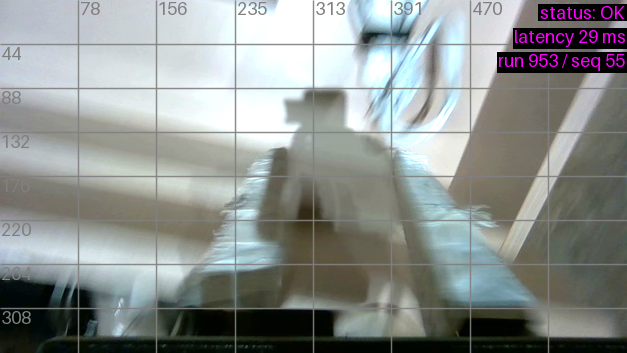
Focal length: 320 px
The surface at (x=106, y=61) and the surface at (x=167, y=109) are 66 mm apart.
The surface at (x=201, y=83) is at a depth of 285 mm.
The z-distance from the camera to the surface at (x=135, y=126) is 296 mm.
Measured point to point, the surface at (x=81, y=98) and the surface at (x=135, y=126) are 54 mm apart.
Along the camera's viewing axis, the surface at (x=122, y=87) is 285 mm out.
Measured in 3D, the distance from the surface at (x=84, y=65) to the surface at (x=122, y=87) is 36 mm.
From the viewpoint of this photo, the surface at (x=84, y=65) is 279 mm away.
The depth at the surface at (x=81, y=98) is 287 mm.
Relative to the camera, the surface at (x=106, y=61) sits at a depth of 278 mm.
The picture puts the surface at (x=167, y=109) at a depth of 291 mm.
